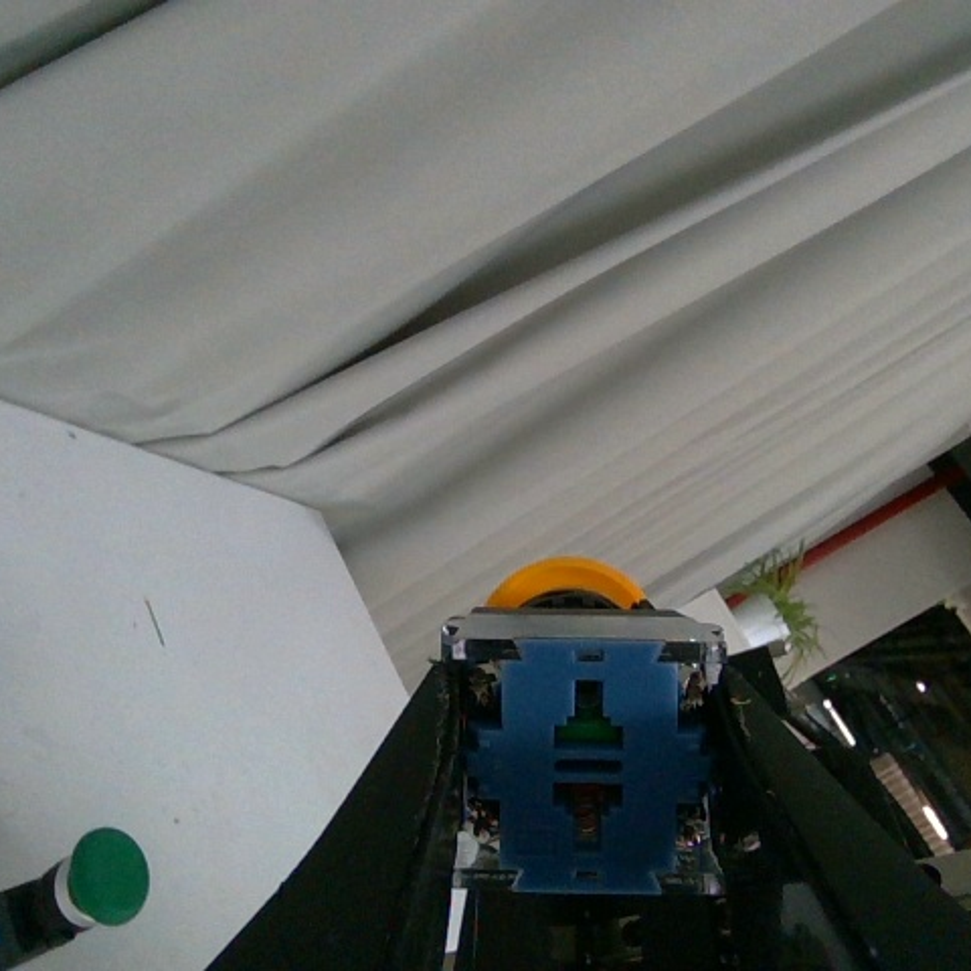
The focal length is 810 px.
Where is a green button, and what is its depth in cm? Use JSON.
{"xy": [106, 868], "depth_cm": 31.8}
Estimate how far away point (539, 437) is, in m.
0.957
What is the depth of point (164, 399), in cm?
59.6
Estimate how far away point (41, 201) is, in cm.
39.0
